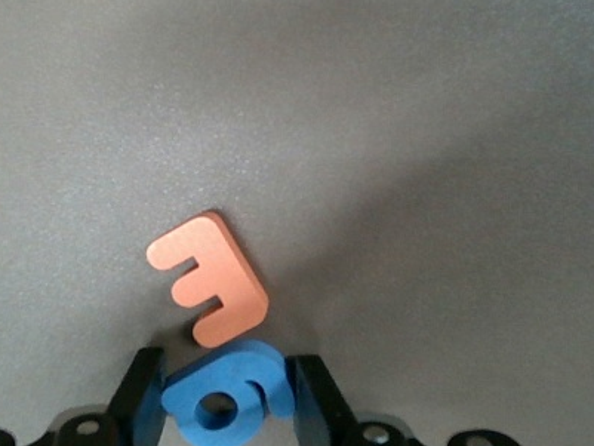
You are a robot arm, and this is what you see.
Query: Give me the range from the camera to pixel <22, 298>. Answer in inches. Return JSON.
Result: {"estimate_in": 6.1}
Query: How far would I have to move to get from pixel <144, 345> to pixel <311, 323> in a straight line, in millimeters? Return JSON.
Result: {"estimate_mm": 46}
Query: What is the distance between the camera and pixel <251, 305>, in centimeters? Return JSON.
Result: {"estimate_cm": 14.7}
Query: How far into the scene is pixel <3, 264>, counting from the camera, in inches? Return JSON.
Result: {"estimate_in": 6.1}
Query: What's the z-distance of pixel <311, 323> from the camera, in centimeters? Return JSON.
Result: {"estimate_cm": 15.4}
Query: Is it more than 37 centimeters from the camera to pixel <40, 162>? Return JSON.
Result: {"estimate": false}
